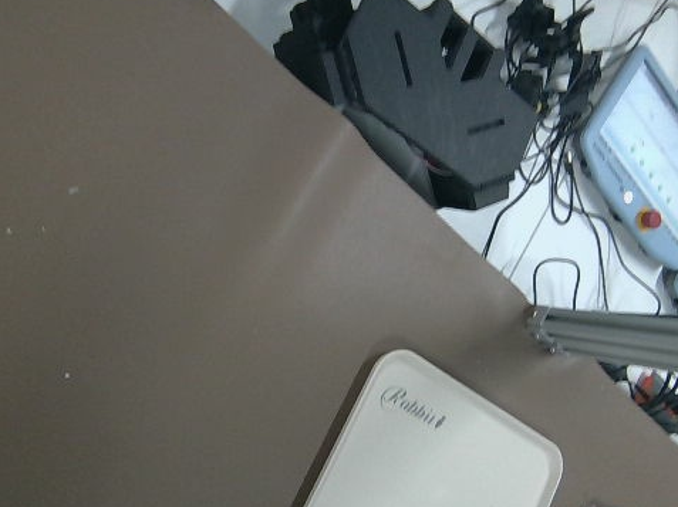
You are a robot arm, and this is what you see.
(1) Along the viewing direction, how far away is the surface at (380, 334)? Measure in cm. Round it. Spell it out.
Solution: Sixty-five centimetres
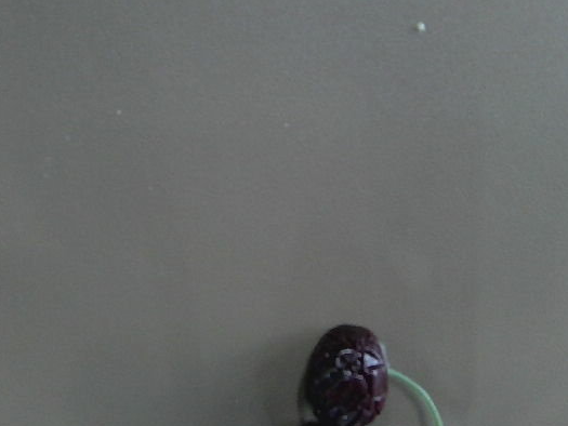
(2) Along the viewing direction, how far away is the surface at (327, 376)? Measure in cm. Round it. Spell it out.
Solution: Fourteen centimetres
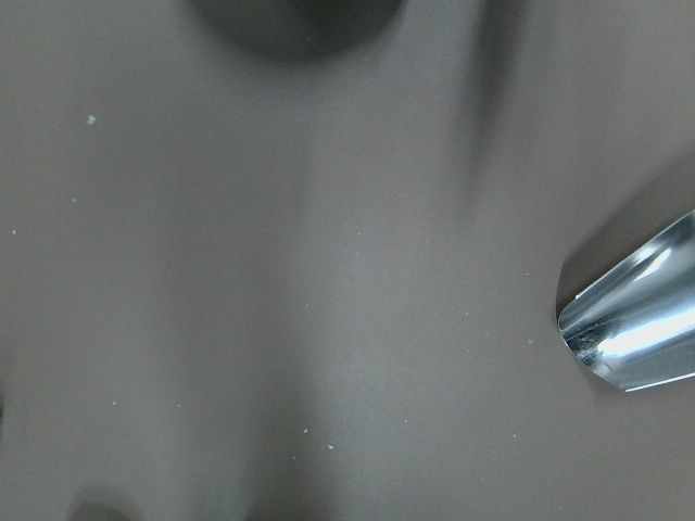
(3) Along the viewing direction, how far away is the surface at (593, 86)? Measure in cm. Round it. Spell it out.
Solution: Twenty-nine centimetres
